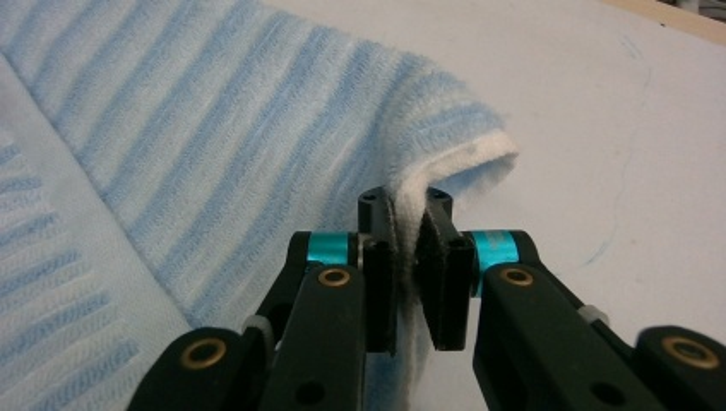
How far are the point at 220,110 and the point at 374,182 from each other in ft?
0.234

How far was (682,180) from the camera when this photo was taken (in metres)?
0.160

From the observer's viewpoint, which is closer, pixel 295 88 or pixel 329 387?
pixel 329 387

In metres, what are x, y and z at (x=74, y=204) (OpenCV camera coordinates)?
(-0.086, 0.000, 0.110)

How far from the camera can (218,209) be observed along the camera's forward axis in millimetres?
111

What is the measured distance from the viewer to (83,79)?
154mm

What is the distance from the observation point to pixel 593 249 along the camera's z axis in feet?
0.459

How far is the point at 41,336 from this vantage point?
0.294ft

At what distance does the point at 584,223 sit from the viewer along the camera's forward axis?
146 mm

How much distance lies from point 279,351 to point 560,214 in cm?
13.2

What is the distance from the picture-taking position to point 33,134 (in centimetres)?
13.9

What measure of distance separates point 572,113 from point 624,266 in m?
0.078

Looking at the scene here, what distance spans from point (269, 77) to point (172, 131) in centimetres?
4.1

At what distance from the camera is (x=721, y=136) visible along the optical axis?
0.577 feet

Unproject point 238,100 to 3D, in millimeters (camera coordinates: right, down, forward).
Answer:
(-47, -40, 141)

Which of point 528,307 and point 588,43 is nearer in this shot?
point 528,307

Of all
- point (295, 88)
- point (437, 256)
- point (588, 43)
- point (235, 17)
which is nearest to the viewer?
point (437, 256)

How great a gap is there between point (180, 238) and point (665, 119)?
0.218m

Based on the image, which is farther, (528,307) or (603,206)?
(603,206)

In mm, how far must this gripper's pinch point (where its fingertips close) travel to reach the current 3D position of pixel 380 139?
27

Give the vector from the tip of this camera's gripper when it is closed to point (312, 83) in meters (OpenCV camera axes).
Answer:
(-0.028, -0.052, 0.027)

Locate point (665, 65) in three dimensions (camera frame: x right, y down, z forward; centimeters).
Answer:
(16.5, -7.6, 20.2)

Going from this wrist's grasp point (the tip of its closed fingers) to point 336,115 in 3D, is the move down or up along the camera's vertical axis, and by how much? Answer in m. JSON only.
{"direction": "up", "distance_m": 0.037}

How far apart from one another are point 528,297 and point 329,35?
0.125 meters

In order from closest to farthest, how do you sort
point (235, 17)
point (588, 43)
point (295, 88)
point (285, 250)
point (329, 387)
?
point (329, 387) < point (285, 250) < point (295, 88) < point (235, 17) < point (588, 43)

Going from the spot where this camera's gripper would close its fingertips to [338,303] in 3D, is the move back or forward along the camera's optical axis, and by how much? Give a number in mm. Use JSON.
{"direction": "back", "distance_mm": 50}

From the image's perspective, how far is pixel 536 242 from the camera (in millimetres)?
140
